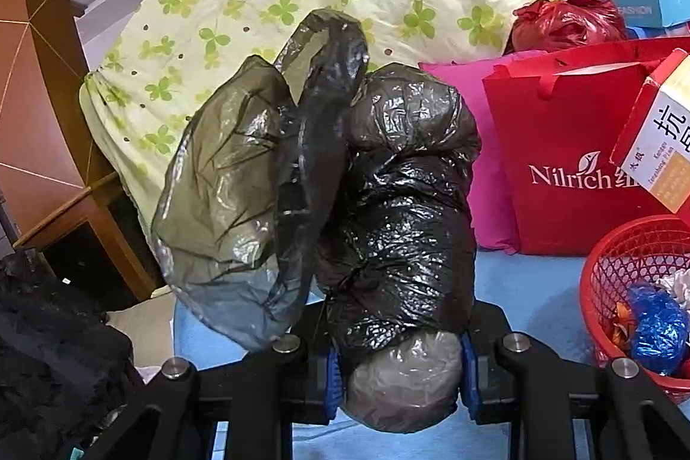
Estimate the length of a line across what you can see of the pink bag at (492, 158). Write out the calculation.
Actual size: about 36.9 cm
Edge pixels: (481, 60), (503, 249)
Apparent size = sqrt((503 - 481)^2 + (249 - 60)^2) = 190 px
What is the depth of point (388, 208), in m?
0.10
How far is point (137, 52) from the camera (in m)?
0.95
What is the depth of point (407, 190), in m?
0.10
